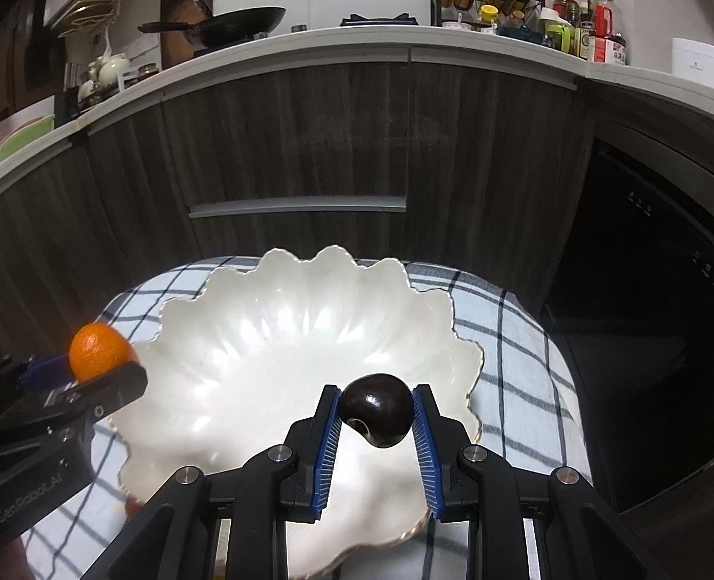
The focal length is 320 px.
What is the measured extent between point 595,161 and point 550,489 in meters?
0.68

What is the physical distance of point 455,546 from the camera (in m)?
0.15

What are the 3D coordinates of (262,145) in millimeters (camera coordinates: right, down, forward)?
(-214, -325, 633)

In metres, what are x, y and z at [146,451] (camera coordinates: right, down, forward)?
(-0.157, 0.114, 0.171)

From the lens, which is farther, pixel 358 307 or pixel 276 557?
pixel 358 307

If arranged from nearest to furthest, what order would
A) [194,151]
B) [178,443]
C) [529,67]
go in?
[178,443] → [529,67] → [194,151]

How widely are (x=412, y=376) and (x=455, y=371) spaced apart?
4.5 cm

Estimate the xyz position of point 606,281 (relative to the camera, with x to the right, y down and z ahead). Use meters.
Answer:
(0.476, -0.024, 0.469)

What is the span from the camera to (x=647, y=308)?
34.0cm

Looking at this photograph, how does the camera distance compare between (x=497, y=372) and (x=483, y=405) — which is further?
(x=497, y=372)

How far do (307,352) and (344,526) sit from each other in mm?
164

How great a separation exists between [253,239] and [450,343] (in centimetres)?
69.1

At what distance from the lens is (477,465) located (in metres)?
0.06

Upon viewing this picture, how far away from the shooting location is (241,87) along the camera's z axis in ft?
1.79

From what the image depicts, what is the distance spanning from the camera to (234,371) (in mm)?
275

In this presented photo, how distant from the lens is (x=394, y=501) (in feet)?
0.51

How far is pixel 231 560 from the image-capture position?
37mm

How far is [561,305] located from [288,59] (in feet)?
2.71

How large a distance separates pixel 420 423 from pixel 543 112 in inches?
26.64

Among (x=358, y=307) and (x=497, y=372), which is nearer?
(x=497, y=372)

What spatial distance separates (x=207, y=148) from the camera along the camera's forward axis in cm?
64.4

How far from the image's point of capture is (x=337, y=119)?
0.58 m

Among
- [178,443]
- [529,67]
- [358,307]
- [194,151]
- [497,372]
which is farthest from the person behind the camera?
[194,151]
